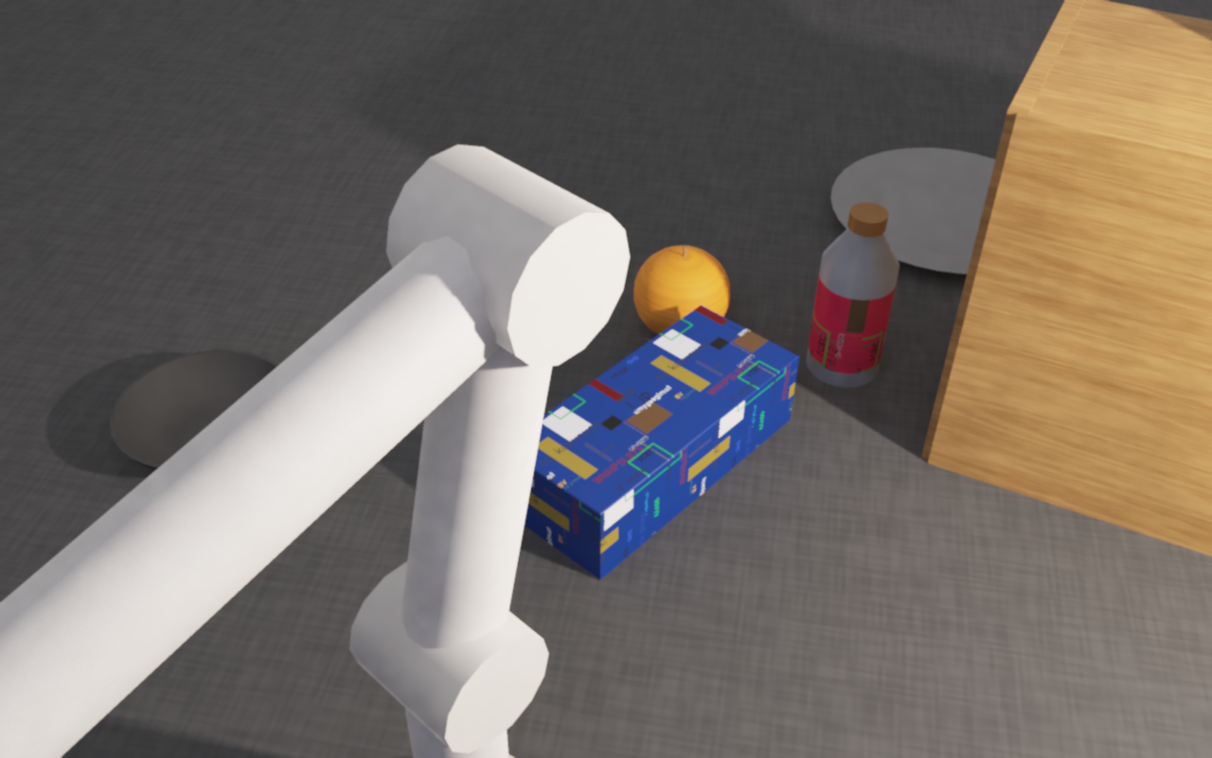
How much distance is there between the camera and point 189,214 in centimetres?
121.6

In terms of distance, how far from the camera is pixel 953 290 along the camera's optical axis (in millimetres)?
1131

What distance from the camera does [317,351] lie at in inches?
17.07

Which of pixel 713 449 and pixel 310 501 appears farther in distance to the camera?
pixel 713 449

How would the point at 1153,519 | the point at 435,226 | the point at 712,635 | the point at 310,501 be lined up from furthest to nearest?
the point at 1153,519 > the point at 712,635 > the point at 435,226 > the point at 310,501

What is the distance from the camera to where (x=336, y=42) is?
1.518 metres

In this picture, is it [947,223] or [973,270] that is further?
[947,223]

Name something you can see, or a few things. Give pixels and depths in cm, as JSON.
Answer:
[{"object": "bottle", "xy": [853, 300], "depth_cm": 96.6}]

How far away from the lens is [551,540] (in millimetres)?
882

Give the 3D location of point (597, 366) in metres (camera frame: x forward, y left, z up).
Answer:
(1.042, 0.008, 0.011)

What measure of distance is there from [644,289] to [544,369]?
542 millimetres

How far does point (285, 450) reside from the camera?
1.360ft

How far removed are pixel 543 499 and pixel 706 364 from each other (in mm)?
174

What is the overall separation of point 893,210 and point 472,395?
32.77 inches

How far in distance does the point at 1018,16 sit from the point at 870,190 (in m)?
0.526

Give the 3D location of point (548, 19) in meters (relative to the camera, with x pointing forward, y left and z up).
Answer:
(1.575, 0.075, 0.468)

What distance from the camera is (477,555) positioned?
1.747ft

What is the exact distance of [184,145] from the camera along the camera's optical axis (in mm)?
1320
